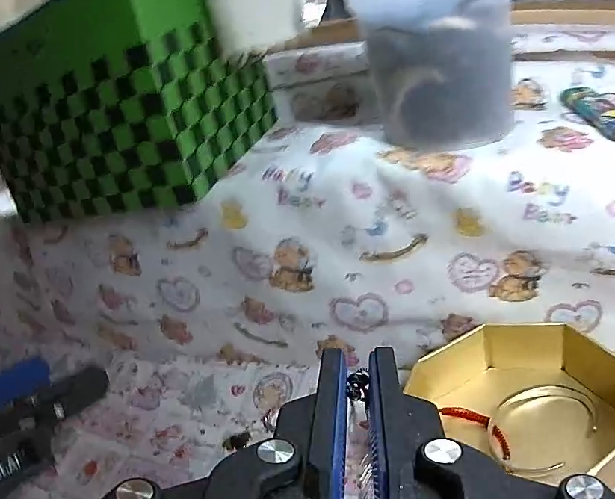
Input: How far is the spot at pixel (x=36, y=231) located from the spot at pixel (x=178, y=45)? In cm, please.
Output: About 22.0 centimetres.
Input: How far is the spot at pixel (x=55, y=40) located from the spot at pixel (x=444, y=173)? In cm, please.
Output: About 22.5 centimetres.
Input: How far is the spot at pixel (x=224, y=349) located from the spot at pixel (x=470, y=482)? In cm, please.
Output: About 29.8 centimetres.
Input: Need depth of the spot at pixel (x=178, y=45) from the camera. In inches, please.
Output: About 8.8 inches.
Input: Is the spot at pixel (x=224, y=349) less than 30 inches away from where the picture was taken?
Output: Yes.
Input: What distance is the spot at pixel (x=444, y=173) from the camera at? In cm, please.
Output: About 21.6 centimetres.
